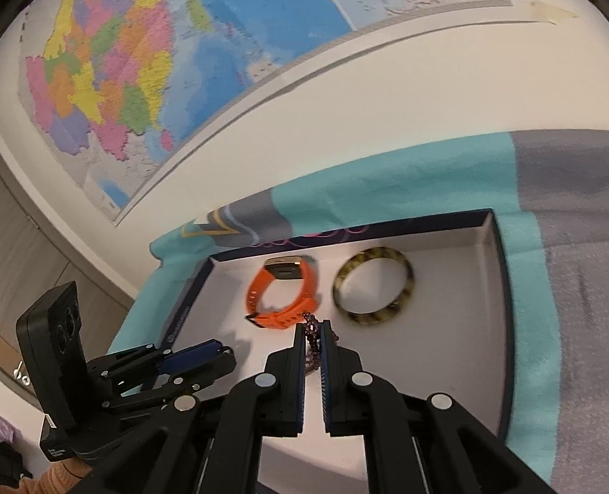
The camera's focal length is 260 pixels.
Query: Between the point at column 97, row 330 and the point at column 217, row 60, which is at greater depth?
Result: The point at column 97, row 330
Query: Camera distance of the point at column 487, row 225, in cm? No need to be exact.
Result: 13 cm
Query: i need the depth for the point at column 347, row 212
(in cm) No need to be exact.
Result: 26 cm
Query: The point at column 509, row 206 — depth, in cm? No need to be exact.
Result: 17 cm
